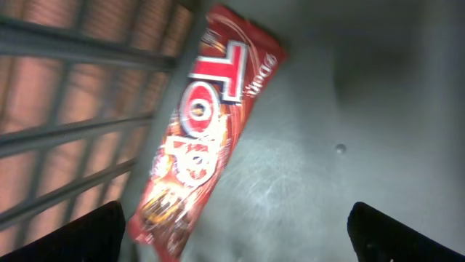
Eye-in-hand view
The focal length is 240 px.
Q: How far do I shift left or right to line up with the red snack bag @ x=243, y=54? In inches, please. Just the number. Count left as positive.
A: -0.2
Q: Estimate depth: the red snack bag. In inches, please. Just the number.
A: 5.2
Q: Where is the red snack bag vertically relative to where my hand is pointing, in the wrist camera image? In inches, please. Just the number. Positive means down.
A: -2.1
